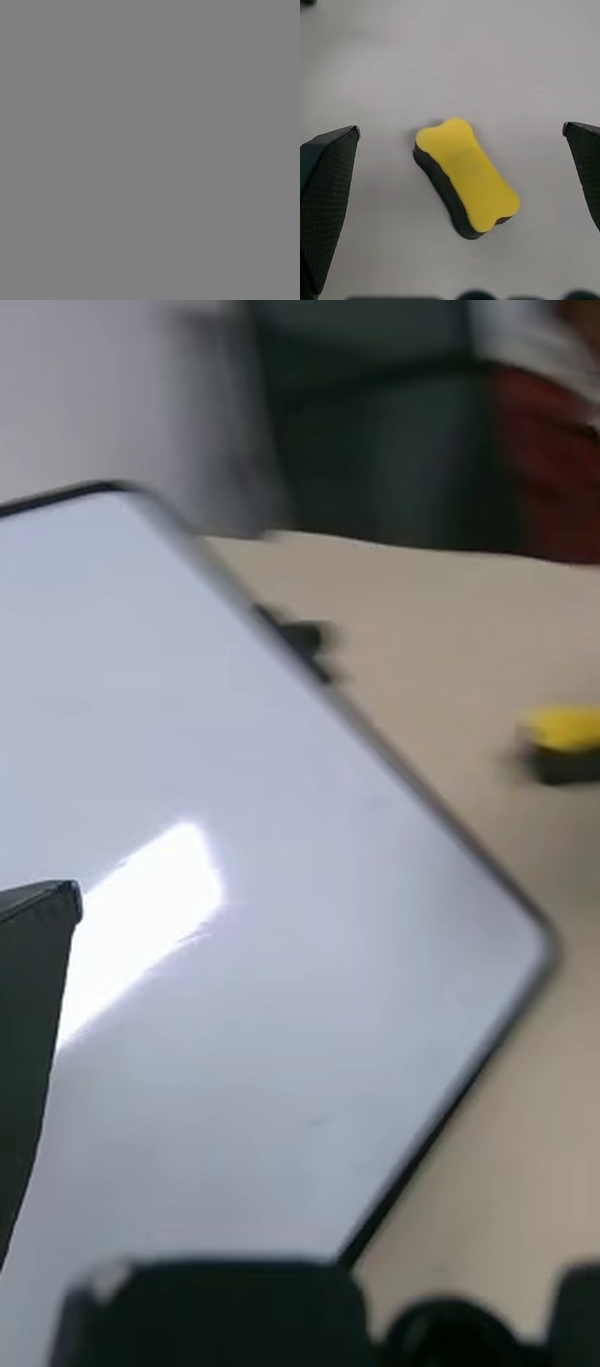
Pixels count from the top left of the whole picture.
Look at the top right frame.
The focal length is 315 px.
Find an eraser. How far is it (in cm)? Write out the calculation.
Position in the image: (467, 178)
Edge pixels: (434, 126), (493, 224)
Apparent span = sqrt((493 - 434)^2 + (224 - 126)^2) = 114 px
Actual span ≈ 6.9 cm
Depth = focal length * actual span / apparent span = 315 * 6.9 / 114 = 19.1 cm
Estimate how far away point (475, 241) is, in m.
0.18
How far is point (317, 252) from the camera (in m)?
0.07
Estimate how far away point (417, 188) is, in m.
0.20
